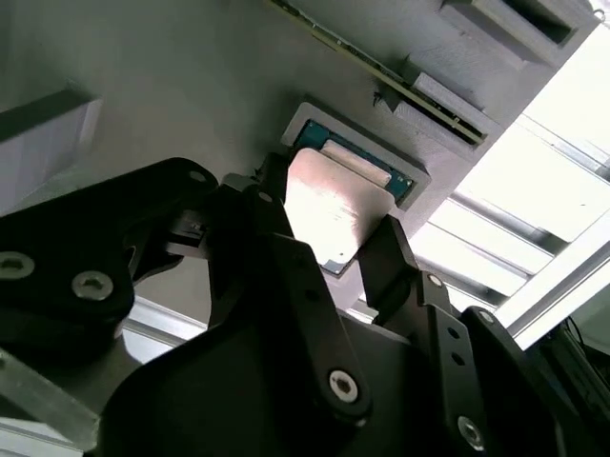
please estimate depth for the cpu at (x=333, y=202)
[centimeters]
14.9
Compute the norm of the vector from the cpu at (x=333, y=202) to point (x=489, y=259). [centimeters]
9.3
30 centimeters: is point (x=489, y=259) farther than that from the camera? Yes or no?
no
